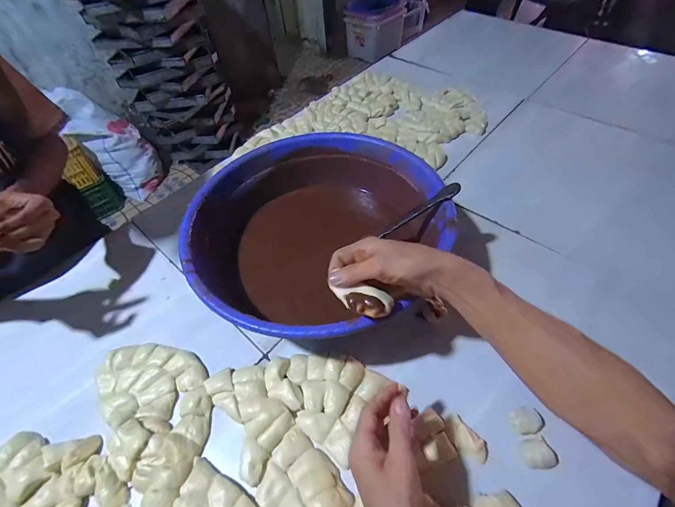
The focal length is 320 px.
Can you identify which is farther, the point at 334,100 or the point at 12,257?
the point at 334,100

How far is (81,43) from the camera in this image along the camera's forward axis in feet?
6.31

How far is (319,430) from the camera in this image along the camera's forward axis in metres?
0.44

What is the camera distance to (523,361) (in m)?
0.31

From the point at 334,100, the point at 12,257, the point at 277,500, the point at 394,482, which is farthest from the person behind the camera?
the point at 334,100

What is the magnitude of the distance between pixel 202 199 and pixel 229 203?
6.3 centimetres

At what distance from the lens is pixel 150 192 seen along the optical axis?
89.72 inches

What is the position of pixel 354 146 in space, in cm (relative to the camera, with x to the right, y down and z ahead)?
(3.4, -20.8, 62.5)

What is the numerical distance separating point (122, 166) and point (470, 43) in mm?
2125

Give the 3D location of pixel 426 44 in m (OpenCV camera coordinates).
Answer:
(0.421, -0.985, 1.509)

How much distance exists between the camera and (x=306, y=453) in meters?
0.43

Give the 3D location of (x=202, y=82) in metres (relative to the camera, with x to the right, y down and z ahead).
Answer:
(-0.843, -1.067, 2.002)

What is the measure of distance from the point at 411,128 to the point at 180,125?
5.923ft

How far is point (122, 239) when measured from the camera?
0.71 metres

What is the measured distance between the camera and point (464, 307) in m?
0.34

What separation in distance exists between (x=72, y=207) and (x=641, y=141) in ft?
4.65

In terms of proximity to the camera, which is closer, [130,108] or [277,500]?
[277,500]

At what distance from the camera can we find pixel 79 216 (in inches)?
29.21

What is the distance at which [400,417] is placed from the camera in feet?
1.09

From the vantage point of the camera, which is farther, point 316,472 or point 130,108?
point 130,108

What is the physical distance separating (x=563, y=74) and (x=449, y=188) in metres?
0.94

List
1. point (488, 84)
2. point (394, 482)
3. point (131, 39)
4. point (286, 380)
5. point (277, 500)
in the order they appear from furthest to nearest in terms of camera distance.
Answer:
1. point (131, 39)
2. point (488, 84)
3. point (286, 380)
4. point (277, 500)
5. point (394, 482)

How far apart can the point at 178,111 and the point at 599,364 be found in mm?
2357
